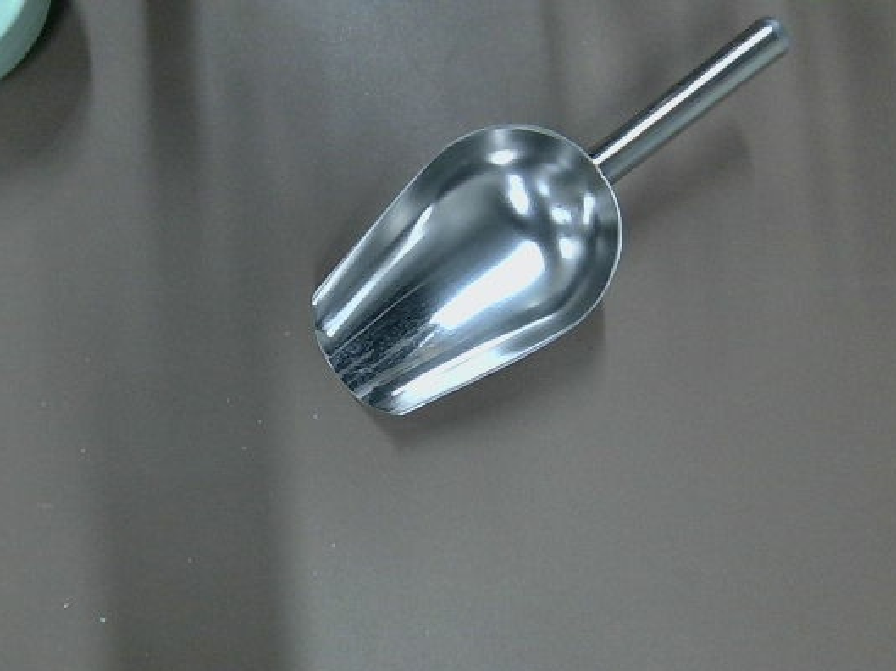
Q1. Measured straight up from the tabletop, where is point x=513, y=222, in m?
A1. 0.027

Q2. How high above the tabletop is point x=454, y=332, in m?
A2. 0.025

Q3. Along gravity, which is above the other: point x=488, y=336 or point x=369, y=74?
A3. point x=488, y=336

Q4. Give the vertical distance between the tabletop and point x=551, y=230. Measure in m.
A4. 0.027

